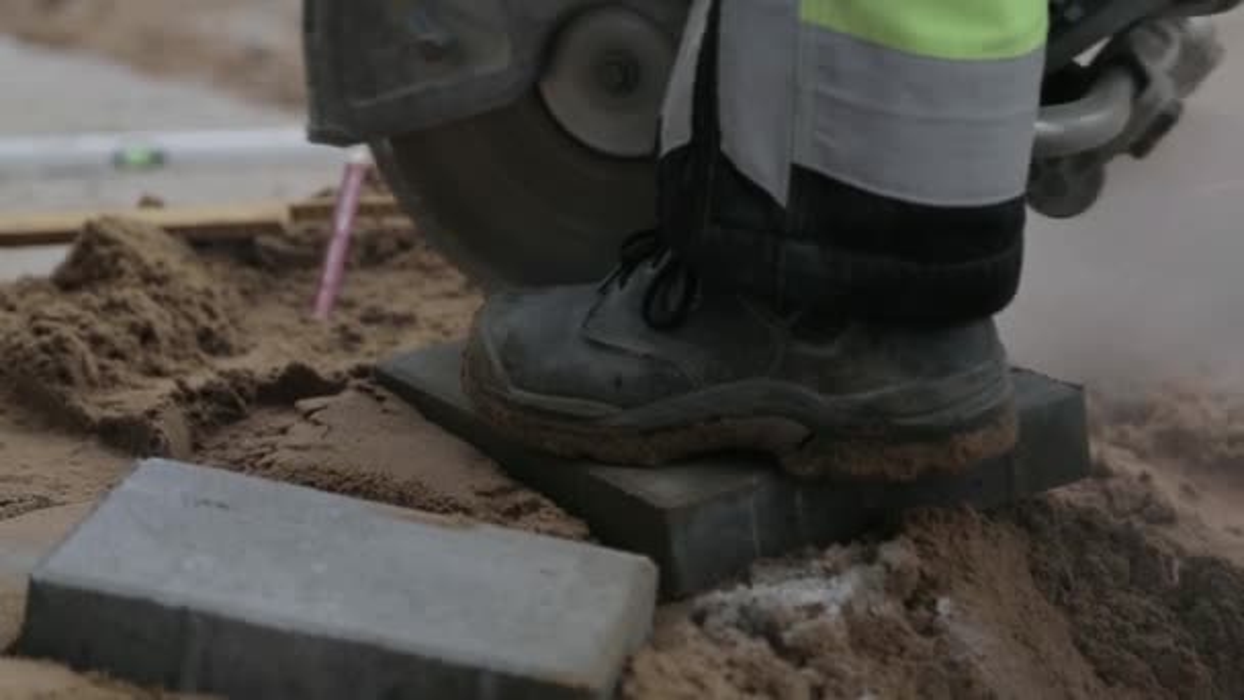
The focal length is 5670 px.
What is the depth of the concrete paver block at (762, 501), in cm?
273.1
